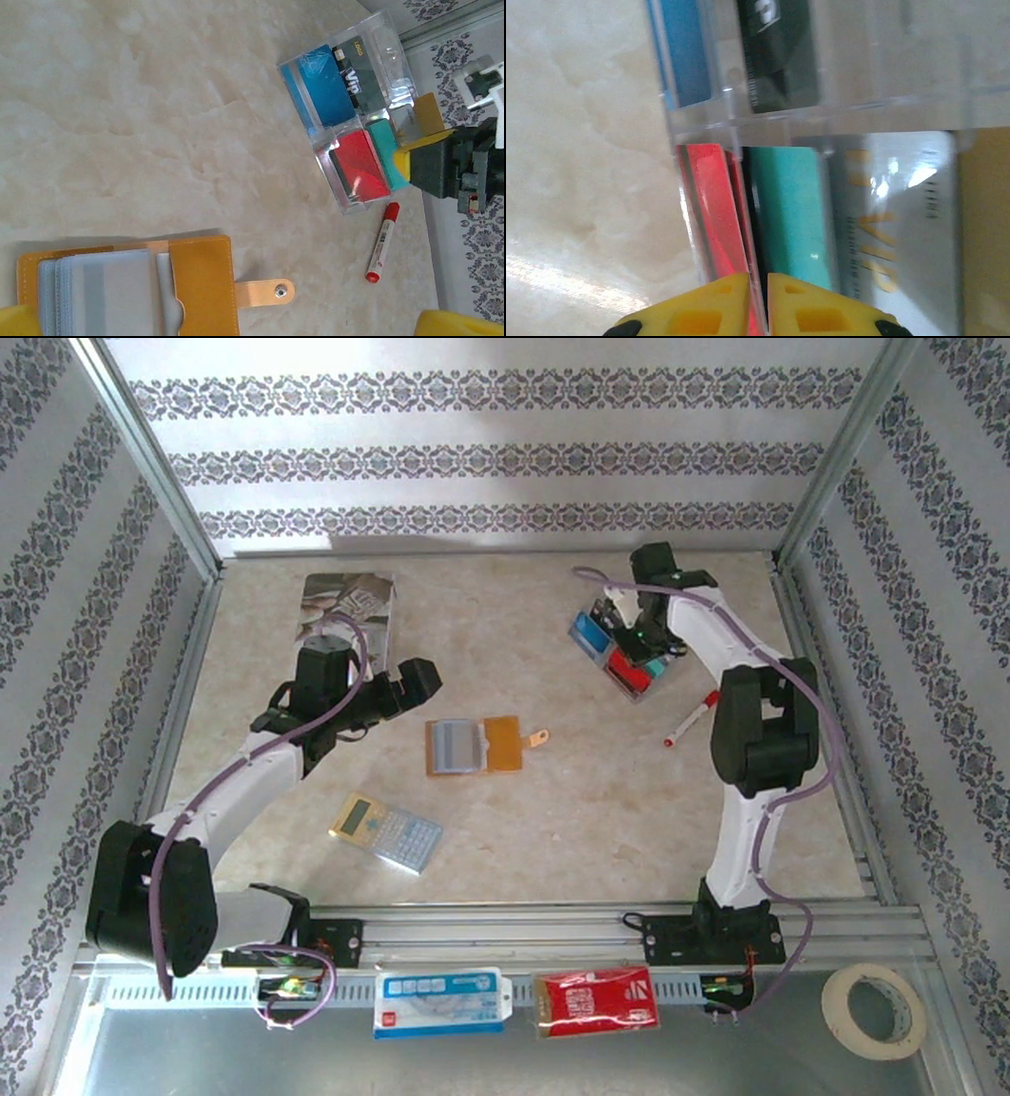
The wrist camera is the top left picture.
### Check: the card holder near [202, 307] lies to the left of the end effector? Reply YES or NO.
YES

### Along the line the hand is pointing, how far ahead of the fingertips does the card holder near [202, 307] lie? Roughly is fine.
about 6 in

